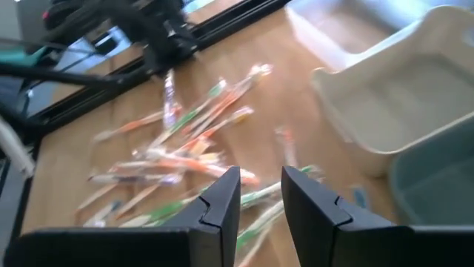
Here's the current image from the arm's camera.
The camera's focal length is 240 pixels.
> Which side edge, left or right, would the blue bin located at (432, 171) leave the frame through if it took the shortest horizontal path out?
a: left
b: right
b
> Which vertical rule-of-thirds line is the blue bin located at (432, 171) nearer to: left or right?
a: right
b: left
a
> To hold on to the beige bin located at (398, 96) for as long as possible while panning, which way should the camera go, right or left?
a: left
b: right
b
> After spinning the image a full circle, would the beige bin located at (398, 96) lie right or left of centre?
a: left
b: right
b
